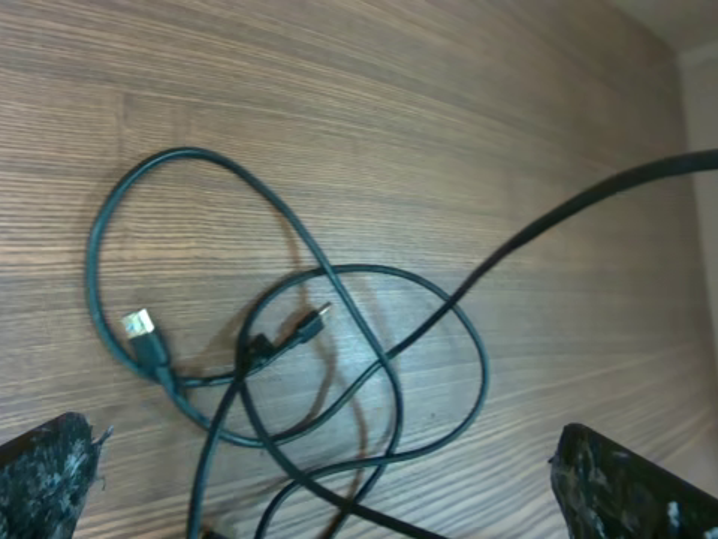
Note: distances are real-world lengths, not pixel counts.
The distance from the point at x=314, y=478 to the point at x=12, y=351 is 0.192 m.
From the viewpoint of this photo, the point at x=81, y=276 is 0.236 m away.
As far as I can tell, the point at x=305, y=172 is 0.335 m from the camera.
The point at x=12, y=351 and the point at x=314, y=478 differ in depth, and the closer of them is the point at x=12, y=351.
Of the point at x=26, y=105 and the point at x=370, y=107, the camera is closer to the point at x=26, y=105.
The point at x=90, y=363 has a depth from the camera of 0.235 m.
